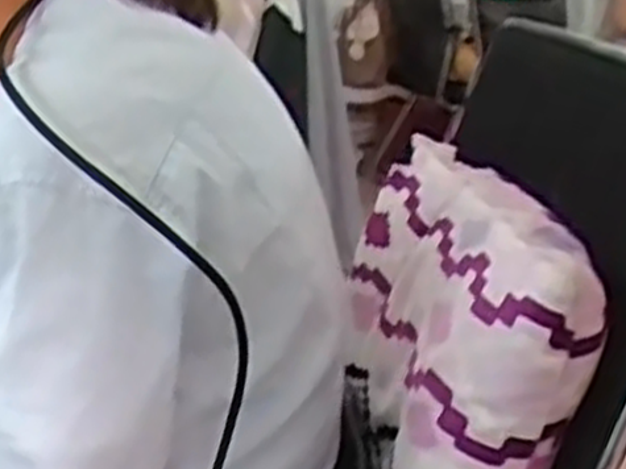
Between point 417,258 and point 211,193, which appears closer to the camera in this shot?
point 211,193

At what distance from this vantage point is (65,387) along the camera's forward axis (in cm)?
52.4

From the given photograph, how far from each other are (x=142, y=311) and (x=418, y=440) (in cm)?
20.3

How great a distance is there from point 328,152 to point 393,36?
1.060 m

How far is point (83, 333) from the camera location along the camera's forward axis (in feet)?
1.723

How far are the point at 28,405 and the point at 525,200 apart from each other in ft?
1.170

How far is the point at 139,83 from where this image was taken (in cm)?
54.8

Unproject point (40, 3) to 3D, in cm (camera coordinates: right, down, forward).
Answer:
(-16.4, -13.9, 62.1)

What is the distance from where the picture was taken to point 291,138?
710 millimetres

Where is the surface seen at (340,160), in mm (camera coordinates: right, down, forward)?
(40, -113, 1613)

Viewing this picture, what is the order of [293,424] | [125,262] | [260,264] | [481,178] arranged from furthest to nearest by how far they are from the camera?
[481,178], [293,424], [260,264], [125,262]

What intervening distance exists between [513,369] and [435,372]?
0.085 meters

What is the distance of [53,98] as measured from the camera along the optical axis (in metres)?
0.536

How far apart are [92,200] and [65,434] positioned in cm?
12.3

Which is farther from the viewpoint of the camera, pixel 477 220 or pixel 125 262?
pixel 477 220

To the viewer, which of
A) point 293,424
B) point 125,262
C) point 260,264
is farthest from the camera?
point 293,424

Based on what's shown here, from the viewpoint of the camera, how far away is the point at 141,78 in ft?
1.809

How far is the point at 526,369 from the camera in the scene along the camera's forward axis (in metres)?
0.568

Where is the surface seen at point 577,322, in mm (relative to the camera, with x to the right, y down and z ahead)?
(134, 45, 550)

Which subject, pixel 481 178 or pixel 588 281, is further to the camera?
pixel 481 178

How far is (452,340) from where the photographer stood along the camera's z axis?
0.638m

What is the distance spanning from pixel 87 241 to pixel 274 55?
1.122 m

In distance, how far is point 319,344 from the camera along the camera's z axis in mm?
649
